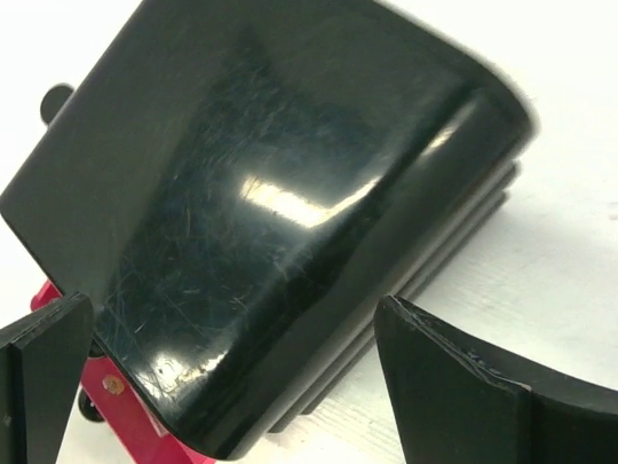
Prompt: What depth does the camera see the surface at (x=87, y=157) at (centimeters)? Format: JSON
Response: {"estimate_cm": 23.1}

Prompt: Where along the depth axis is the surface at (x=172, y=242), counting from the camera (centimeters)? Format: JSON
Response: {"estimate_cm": 21.0}

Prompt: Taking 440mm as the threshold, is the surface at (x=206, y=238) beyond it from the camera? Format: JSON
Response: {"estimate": false}

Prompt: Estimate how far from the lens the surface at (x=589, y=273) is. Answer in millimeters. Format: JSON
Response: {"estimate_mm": 337}

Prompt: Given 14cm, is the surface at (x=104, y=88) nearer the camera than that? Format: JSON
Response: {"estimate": false}

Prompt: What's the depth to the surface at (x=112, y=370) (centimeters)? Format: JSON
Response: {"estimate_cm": 32.2}

